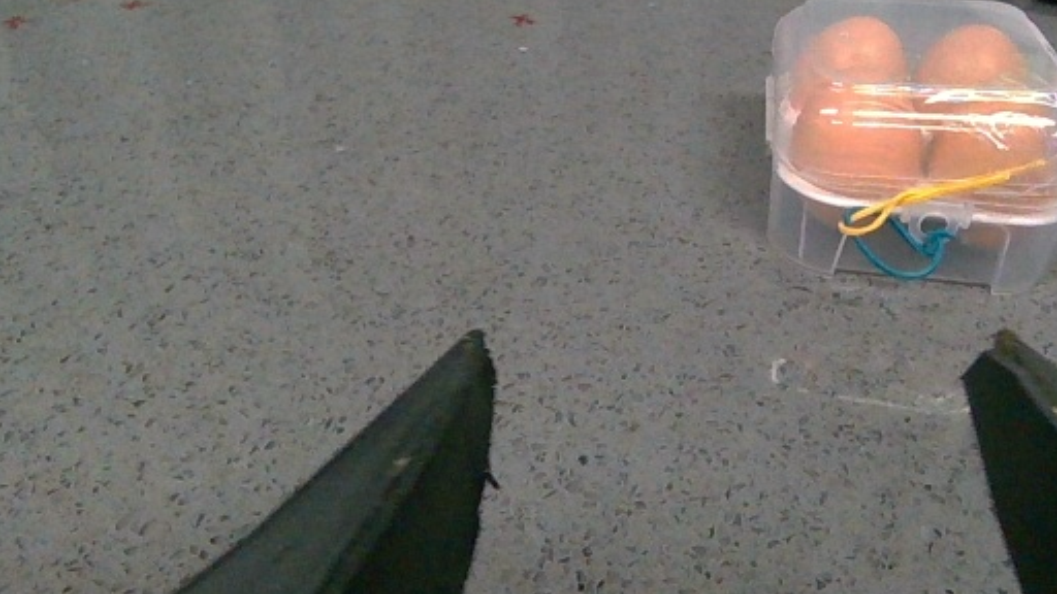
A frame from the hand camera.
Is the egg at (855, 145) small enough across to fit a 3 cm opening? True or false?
false
